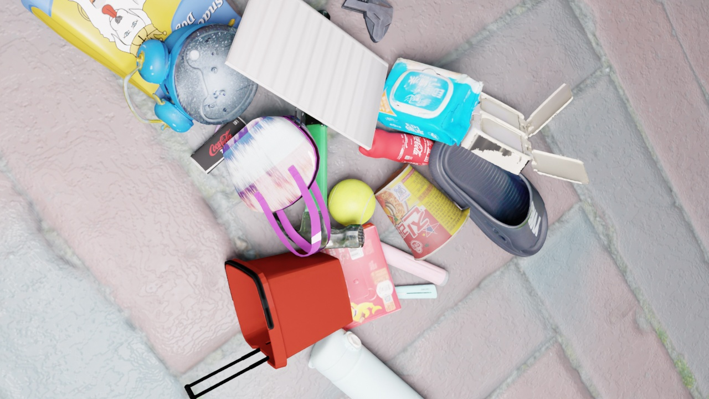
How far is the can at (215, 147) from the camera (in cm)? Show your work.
Edges: (198, 165), (244, 121)
Real size ≈ 8.3 cm
Size in the image = √((244 − 198)² + (165 − 121)²) = 64 px
Focal length ≈ 510 px
Depth = focal length × real size ÷ size in the image = 510 × 8.3 ÷ 64 = 66.1 cm
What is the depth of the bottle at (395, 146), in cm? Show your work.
Edges: (359, 147), (428, 159)
Real size ≈ 10.2 cm
Size in the image = √((428 − 359)² + (159 − 147)²) = 70 px
Depth = focal length × real size ÷ size in the image = 510 × 10.2 ÷ 70 = 74.3 cm
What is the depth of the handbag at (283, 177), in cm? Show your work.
Edges: (252, 120), (318, 251)
Real size ≈ 18.0 cm
Size in the image = √((318 − 252)² + (251 − 120)²) = 147 px
Depth = focal length × real size ÷ size in the image = 510 × 18.0 ÷ 147 = 62.4 cm
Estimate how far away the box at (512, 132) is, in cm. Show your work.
Edges: (480, 93), (587, 182)
Real size ≈ 19.6 cm
Size in the image = √((587 − 480)² + (182 − 93)²) = 139 px
Depth = focal length × real size ÷ size in the image = 510 × 19.6 ÷ 139 = 71.9 cm
